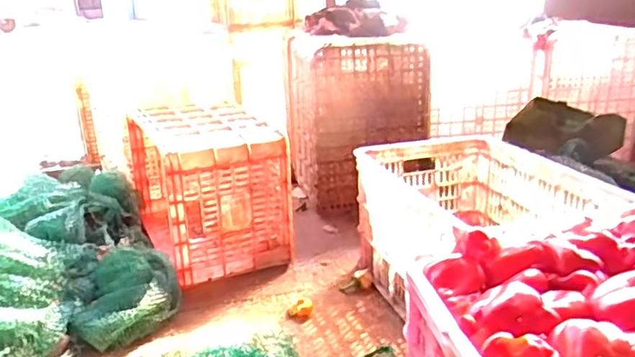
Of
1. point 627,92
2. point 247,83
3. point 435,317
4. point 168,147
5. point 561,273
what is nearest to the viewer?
point 435,317

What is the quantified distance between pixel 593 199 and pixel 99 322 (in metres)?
0.979

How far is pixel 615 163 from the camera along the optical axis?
5.544ft

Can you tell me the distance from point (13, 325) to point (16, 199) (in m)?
0.587

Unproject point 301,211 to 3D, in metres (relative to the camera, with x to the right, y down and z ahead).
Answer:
(-0.052, 0.108, 1.827)

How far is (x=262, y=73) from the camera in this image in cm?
236.6

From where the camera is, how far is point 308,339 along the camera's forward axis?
1.126 meters

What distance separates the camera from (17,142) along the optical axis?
2.417 meters

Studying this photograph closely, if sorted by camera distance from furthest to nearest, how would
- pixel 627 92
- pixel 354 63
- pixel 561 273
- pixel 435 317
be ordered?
1. pixel 627 92
2. pixel 354 63
3. pixel 561 273
4. pixel 435 317

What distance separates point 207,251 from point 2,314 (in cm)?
43.9

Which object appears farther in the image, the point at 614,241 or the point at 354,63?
the point at 354,63

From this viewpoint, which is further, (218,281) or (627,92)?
(627,92)

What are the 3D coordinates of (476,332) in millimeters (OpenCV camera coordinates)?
(174, 168, 617)

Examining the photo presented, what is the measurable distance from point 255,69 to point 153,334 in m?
1.465

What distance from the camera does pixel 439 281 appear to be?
0.740 metres

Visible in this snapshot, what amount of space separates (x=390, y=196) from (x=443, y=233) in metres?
0.247

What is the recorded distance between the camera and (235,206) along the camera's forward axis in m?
1.329

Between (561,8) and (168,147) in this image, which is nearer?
(168,147)

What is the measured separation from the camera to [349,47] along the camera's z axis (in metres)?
1.645

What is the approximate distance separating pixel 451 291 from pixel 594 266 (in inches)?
7.42

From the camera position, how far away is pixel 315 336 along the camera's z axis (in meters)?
1.130

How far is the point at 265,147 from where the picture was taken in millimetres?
1322

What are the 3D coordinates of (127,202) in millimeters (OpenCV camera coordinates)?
(-576, 73, 1714)
